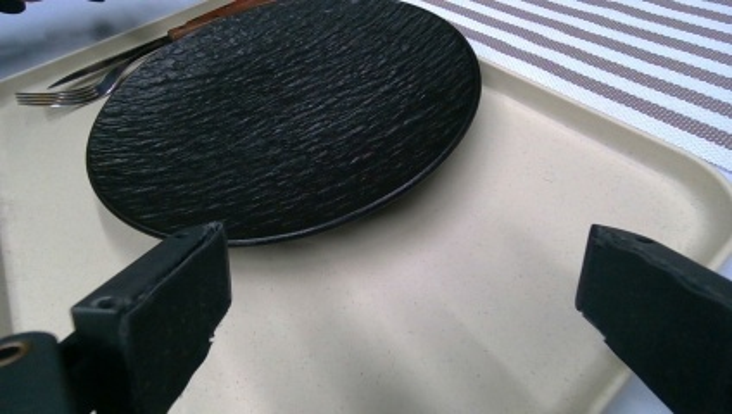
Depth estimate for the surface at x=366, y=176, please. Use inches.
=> 6.5
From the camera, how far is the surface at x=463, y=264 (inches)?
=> 5.9
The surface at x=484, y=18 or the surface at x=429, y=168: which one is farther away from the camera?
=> surface at x=484, y=18
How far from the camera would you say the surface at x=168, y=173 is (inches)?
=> 7.3
